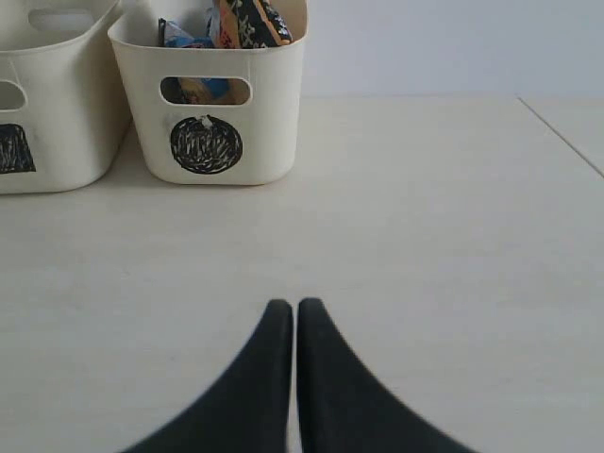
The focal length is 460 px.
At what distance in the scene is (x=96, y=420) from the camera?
0.907 ft

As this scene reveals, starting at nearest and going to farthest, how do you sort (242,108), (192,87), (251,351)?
(251,351) < (242,108) < (192,87)

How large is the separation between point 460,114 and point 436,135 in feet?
0.258

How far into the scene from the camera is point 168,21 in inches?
21.72

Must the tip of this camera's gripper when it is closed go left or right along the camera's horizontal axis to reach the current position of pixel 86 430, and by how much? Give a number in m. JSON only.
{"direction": "left", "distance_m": 0.123}

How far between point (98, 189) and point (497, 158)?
17.09 inches

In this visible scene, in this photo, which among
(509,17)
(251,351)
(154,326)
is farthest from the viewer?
(509,17)

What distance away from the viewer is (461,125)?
1.977 ft

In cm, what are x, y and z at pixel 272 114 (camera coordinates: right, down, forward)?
(-2.5, -8.4, 42.8)

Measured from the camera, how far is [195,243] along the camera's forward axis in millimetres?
407

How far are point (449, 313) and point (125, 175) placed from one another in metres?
0.348

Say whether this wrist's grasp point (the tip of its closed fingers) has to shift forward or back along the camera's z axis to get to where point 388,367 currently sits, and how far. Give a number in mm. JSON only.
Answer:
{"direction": "forward", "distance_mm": 187}

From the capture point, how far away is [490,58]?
640 millimetres

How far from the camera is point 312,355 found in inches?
3.47

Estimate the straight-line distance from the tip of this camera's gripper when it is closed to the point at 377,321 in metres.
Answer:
0.232

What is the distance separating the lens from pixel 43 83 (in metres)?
0.391

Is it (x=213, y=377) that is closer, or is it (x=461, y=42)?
(x=213, y=377)

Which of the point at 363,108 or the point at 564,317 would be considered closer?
the point at 564,317

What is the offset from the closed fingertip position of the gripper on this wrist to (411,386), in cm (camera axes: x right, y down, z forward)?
(7.1, 8.2, 17.6)

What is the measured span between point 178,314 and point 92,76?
24.3 cm

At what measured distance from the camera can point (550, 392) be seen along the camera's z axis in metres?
0.294

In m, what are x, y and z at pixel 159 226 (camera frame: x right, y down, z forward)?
(-0.128, 0.019, 0.425)

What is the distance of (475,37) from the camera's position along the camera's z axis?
621 millimetres

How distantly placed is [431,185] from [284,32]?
0.217m

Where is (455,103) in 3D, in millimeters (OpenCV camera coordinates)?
(219, -145, 658)

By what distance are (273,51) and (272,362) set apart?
1.118 feet
